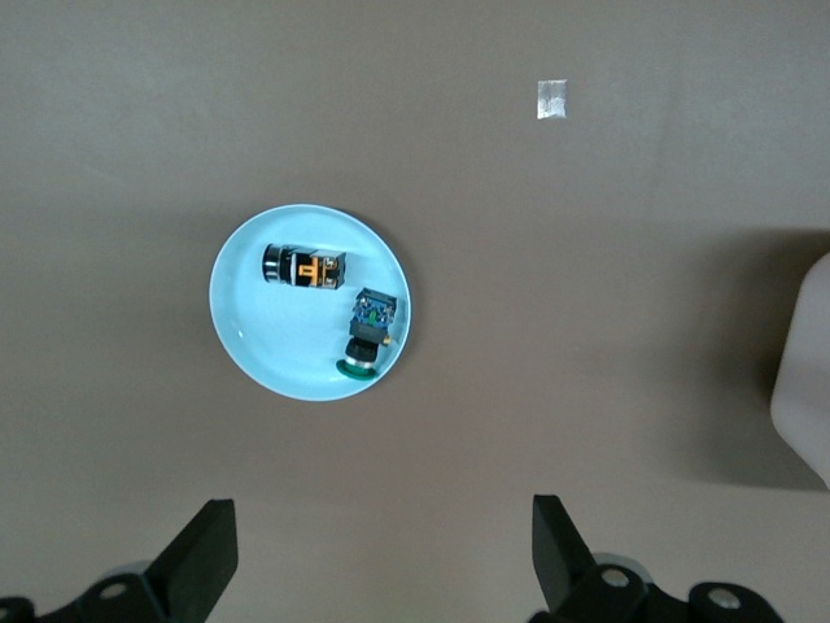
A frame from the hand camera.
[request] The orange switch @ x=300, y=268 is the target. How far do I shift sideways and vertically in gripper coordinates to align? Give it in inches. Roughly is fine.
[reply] left by 4 in and up by 3 in
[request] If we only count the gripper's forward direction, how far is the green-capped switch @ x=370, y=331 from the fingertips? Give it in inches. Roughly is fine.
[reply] approx. 11 in
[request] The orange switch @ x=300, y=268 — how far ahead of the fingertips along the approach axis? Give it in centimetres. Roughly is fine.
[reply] approx. 27 cm
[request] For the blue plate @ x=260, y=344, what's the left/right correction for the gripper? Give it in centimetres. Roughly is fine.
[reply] left by 14 cm
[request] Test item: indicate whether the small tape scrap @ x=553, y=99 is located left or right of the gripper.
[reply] right
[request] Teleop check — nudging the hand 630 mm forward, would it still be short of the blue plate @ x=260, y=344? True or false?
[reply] false
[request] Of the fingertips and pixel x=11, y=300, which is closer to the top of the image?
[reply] pixel x=11, y=300
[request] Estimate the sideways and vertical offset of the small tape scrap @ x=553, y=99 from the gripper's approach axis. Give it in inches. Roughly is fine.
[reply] right by 5 in and up by 9 in
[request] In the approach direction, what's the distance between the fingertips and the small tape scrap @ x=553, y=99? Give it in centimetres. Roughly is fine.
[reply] approx. 27 cm
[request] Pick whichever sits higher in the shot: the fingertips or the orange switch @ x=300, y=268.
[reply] the orange switch @ x=300, y=268
